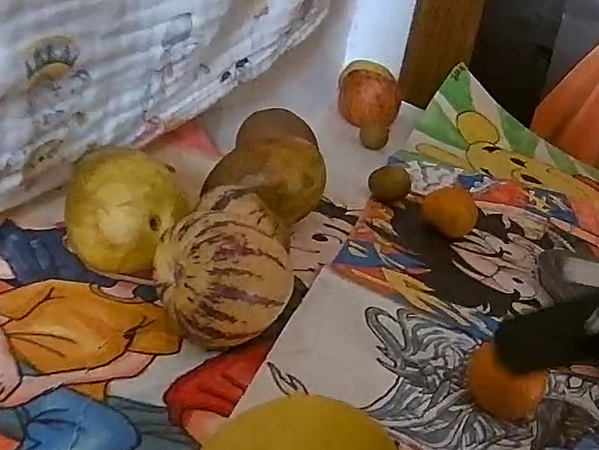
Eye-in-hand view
> Suppose the image is rotated 180 degrees. Which of the striped pepino melon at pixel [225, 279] or the small orange fruit at pixel [506, 393] would end up nearer the bottom edge?
A) the striped pepino melon
B) the small orange fruit
A)
> After a quarter turn counterclockwise, is the striped pepino melon above or below the yellow-green fruit at pixel [124, 201]?
A) above
B) below
A)
> So that the arms' paths don't cross, which object should the right-hand arm in the image handle, the small orange fruit at pixel [506, 393] or the striped pepino melon?
A) the striped pepino melon
B) the small orange fruit
B)
> Counting items across the picture from one side, which side, right or left, should you count from for the small orange fruit at pixel [506, 393] to be counted after the yellow-green fruit at pixel [124, 201]?
A) right
B) left
B)
